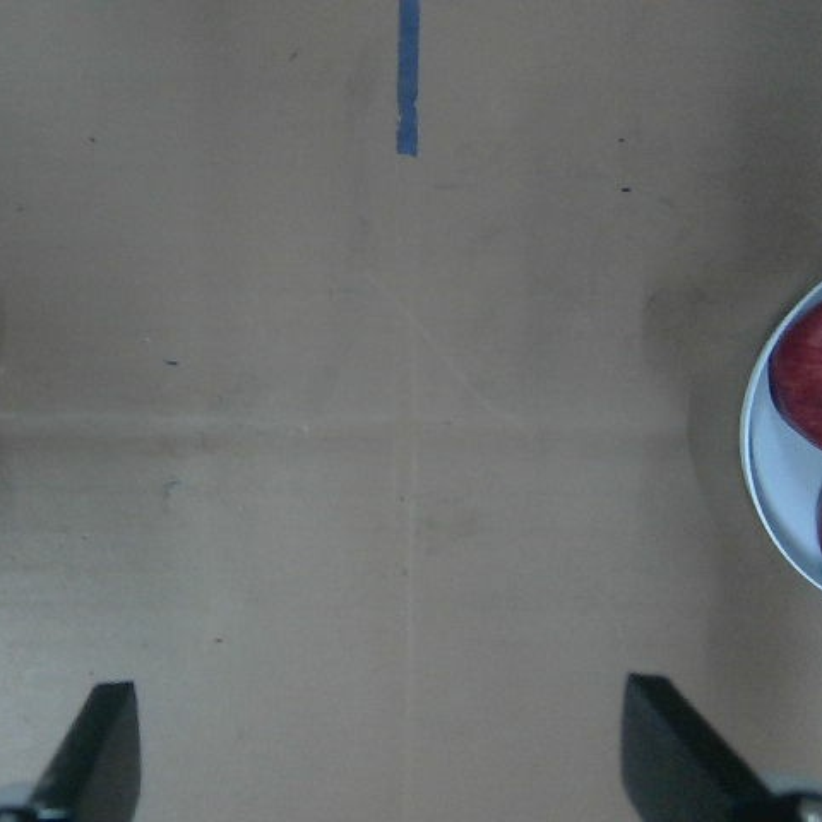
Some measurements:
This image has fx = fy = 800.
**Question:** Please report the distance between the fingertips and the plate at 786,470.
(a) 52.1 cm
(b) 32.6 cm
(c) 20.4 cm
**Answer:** b

